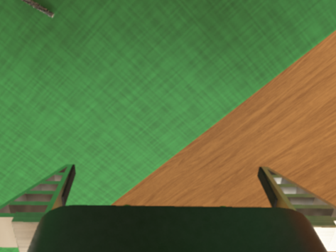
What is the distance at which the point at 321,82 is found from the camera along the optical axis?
0.879m

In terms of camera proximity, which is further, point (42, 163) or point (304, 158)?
point (304, 158)

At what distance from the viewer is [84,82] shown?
18.5 cm

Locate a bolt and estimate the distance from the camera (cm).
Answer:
[38, 7], 16.0 cm

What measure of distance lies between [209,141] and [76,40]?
812mm

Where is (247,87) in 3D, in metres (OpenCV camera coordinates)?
(0.046, -0.022, 0.190)

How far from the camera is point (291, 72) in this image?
0.861m

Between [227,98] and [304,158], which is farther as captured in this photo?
[304,158]

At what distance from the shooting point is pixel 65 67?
180mm

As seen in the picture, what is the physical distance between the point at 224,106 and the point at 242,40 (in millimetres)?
41

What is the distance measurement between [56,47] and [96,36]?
0.023 meters

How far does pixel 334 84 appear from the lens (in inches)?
34.79

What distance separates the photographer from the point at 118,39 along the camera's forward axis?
174mm

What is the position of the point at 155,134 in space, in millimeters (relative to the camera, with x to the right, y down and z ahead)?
(-8, 5, 204)

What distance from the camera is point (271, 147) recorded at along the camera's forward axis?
978 mm

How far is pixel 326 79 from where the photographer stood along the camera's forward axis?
876mm

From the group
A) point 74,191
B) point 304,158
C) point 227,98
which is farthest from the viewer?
point 304,158

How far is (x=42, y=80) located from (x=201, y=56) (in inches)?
3.65
